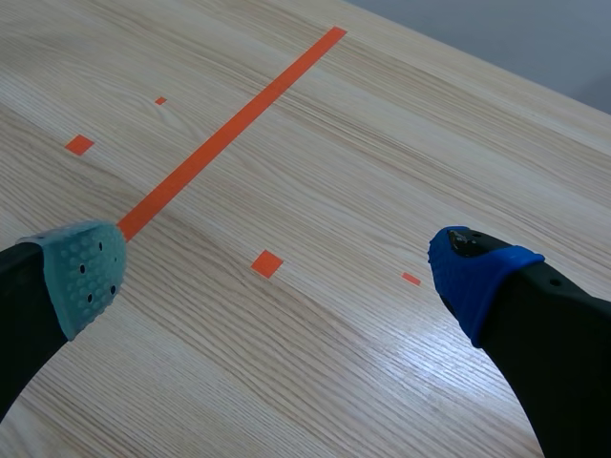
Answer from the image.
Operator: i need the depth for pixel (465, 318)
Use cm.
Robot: 9.4
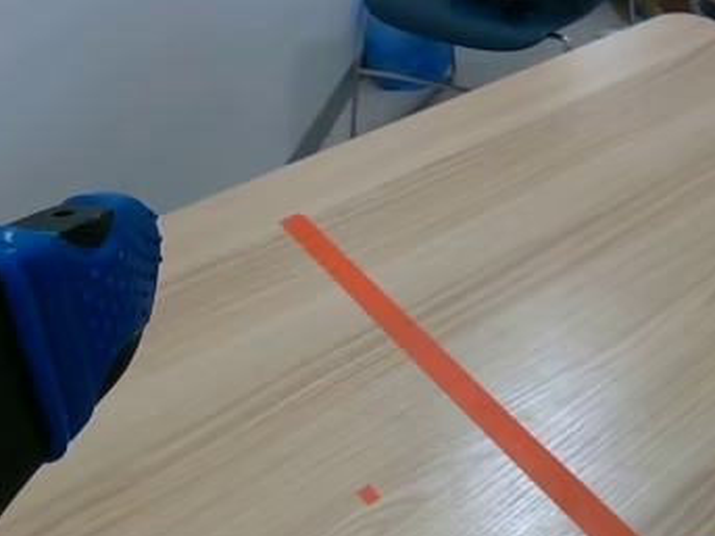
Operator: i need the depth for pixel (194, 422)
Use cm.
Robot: 48.7
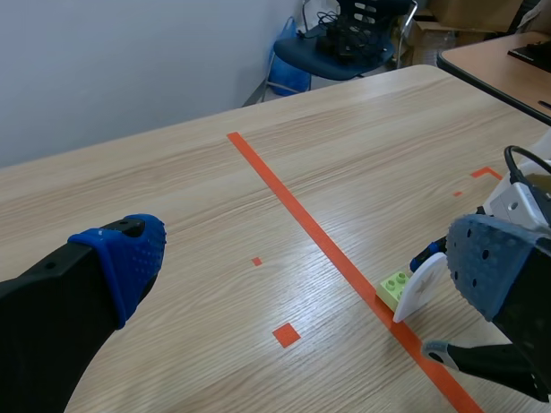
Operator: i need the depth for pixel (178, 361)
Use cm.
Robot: 31.0
